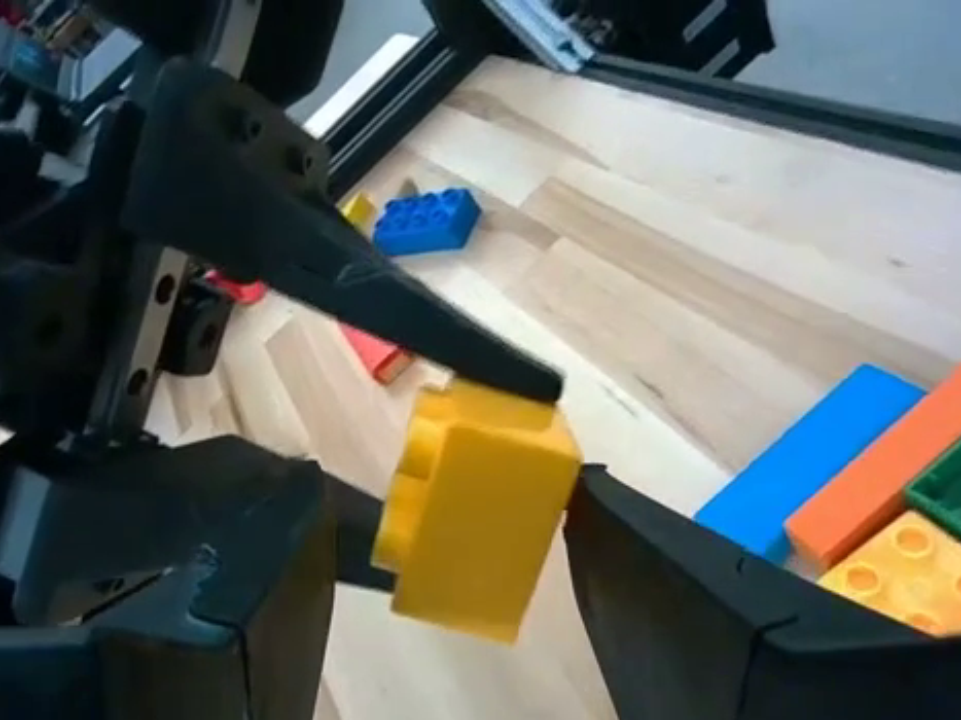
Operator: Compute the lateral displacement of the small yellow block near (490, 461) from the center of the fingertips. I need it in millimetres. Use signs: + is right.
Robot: 3
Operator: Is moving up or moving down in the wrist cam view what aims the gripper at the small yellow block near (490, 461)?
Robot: up
